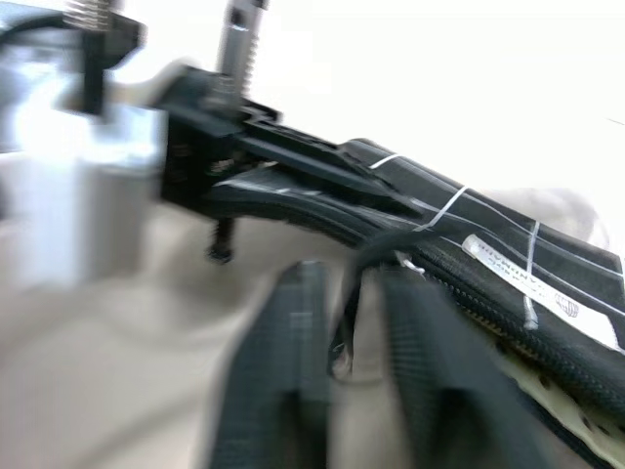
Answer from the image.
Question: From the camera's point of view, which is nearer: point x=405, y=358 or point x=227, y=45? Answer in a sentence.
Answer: When point x=405, y=358 and point x=227, y=45 are compared by distance to the camera, the closer is point x=405, y=358.

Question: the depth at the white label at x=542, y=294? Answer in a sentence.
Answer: Along the camera's viewing axis, the white label at x=542, y=294 is 12.9 cm out.

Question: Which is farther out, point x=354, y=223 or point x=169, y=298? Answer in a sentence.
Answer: Between point x=354, y=223 and point x=169, y=298, the more distant from the lens is point x=169, y=298.

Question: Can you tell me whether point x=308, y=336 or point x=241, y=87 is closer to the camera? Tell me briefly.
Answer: Depth-wise, of point x=308, y=336 and point x=241, y=87, the nearer is point x=308, y=336.

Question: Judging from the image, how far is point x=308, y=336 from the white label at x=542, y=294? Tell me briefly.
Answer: Straight-line distance, point x=308, y=336 to the white label at x=542, y=294: 10.2 cm.

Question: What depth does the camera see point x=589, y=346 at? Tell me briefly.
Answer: Looking through the camera, point x=589, y=346 is about 11.5 cm away.

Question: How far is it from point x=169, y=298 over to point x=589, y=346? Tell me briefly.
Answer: Going straight from point x=169, y=298 to point x=589, y=346 covers 16.3 cm.

